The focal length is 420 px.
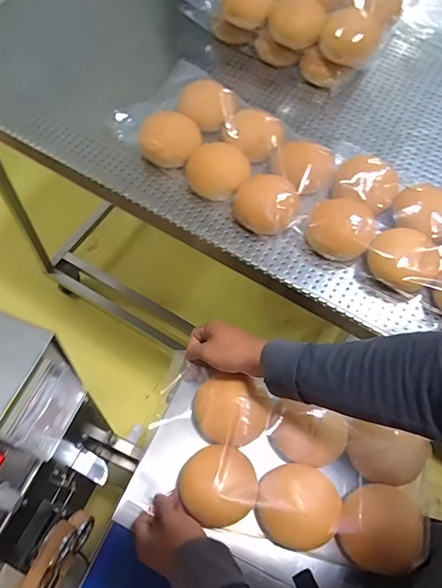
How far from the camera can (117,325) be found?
1475mm

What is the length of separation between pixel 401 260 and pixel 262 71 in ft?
1.64

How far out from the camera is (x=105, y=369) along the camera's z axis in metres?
1.38

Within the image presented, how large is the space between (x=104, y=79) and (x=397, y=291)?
1162 millimetres

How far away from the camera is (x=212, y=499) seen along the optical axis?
1.588ft

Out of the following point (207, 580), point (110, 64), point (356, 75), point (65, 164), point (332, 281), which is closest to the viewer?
point (207, 580)

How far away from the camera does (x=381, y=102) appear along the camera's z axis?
845 mm

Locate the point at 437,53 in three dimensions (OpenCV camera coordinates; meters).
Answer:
(0.413, -0.458, 0.932)

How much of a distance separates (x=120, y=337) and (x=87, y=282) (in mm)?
224

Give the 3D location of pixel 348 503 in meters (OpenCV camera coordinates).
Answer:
(0.158, 0.264, 0.514)

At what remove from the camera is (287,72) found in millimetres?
871

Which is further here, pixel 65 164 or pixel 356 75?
pixel 356 75

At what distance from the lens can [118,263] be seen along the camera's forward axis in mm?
1625

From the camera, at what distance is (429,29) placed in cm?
97.9

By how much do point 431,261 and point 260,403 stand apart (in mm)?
313

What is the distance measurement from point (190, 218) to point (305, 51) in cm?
39.9

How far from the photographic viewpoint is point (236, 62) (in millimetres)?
917

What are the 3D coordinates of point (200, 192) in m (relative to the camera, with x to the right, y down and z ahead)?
(-0.037, -0.159, 0.707)

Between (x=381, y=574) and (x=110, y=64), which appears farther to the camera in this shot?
(x=110, y=64)

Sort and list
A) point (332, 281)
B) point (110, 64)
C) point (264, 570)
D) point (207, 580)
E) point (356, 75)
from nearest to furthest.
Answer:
point (207, 580) < point (264, 570) < point (332, 281) < point (356, 75) < point (110, 64)

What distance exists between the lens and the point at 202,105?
0.77m

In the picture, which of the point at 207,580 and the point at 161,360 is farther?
the point at 161,360

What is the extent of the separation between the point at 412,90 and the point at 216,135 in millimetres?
392
